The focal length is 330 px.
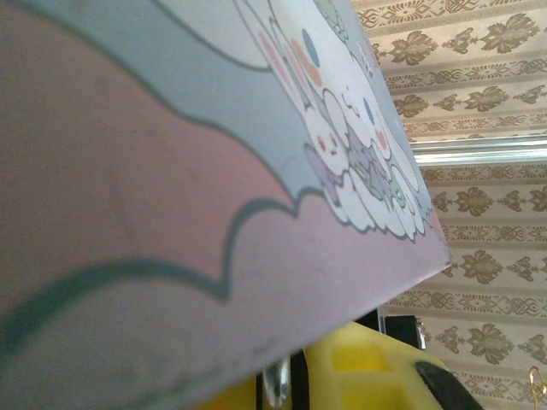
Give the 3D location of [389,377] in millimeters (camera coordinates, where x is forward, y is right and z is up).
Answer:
(60, 21, -31)

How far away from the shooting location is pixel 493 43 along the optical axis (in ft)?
1.681

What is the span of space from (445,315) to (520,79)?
0.442m

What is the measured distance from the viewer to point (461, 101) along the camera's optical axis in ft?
2.064

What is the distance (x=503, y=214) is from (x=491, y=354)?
0.275 m

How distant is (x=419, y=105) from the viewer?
653mm

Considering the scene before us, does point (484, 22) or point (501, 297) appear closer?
point (484, 22)

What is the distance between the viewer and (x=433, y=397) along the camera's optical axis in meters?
0.054

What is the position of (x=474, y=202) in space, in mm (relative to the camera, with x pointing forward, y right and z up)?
(701, 421, 6)

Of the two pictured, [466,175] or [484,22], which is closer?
[484,22]

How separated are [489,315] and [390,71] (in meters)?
0.483

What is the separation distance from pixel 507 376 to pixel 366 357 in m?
0.675

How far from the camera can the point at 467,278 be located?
2.121ft

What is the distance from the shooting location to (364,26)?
51.3 centimetres

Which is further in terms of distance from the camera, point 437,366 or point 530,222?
point 530,222

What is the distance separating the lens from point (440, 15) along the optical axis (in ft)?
1.578

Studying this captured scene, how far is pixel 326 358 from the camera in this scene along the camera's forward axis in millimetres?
66

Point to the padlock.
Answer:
(273, 382)

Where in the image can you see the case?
(171,171)
